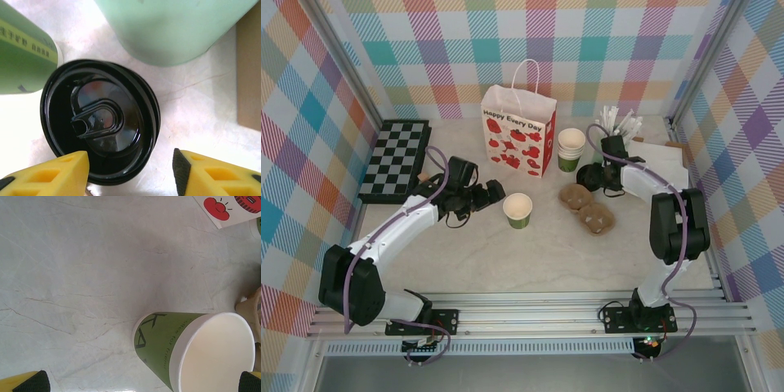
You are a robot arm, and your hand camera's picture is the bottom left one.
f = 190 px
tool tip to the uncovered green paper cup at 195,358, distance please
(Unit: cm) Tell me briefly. Around 13.1 centimetres to the uncovered green paper cup at 195,358.
